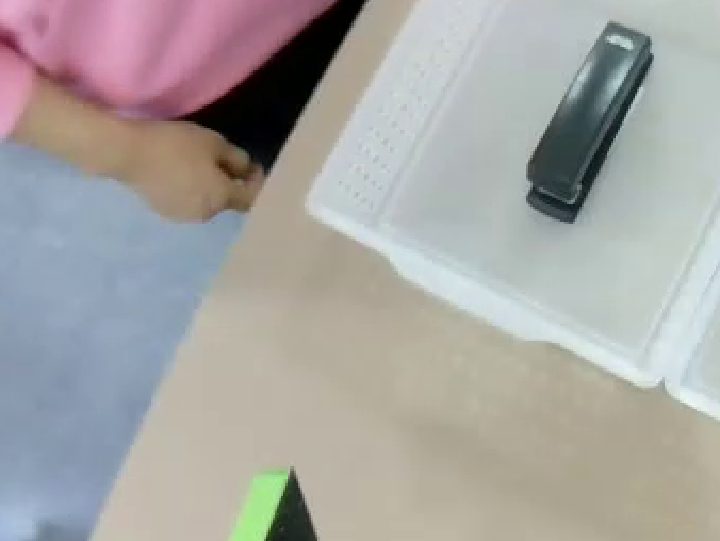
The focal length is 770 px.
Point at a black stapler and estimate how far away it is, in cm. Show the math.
Pixel: (582, 128)
Edges: (541, 212), (630, 30)
Apparent size = √((630 − 541)² + (212 − 30)²) = 203 px
True size ≈ 12.1 cm
Distance = focal length × true size / apparent size = 770 × 12.1 / 203 = 45.9 cm
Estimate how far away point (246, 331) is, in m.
0.496
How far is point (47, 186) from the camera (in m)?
1.673
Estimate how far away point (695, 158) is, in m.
0.458
